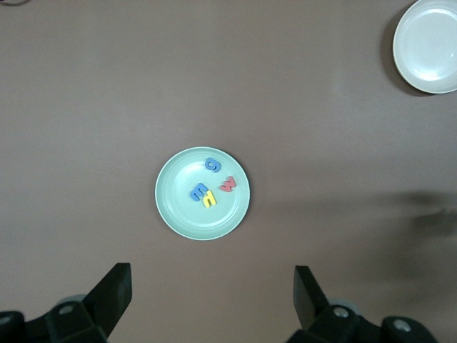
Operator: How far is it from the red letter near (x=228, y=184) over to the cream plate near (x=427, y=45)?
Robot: 510mm
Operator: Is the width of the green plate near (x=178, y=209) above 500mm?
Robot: No
